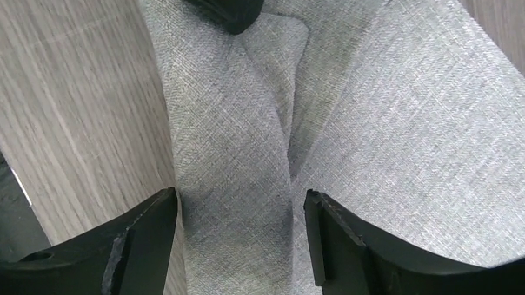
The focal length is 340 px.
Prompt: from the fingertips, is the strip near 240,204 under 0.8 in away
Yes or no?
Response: yes

